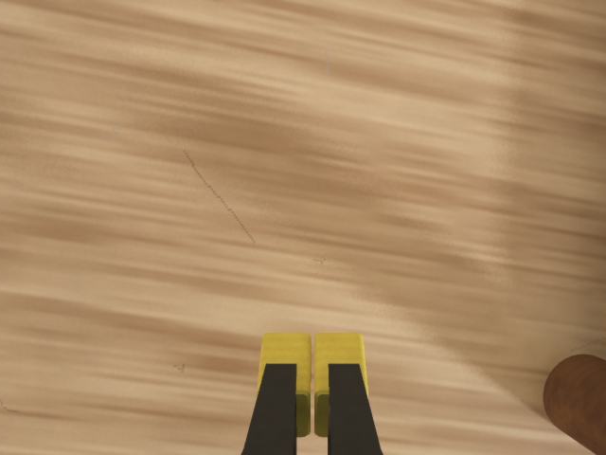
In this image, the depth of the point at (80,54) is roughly 0.146 m.
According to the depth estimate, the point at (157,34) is 0.147 m from the camera.
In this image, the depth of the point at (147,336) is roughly 0.149 m.
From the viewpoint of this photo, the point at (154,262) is 0.149 m away.
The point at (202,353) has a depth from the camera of 0.151 m.
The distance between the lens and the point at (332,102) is 0.152 m.
